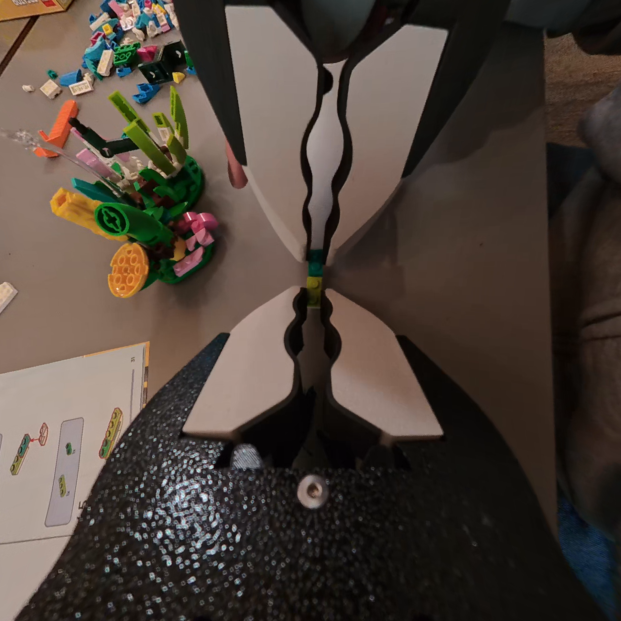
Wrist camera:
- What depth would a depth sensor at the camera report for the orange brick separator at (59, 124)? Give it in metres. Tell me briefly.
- The camera is 0.259 m from the orange brick separator at (59, 124).
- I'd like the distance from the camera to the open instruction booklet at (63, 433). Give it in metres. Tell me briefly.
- Approximately 0.162 m.
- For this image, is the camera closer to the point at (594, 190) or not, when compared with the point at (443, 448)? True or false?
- False.
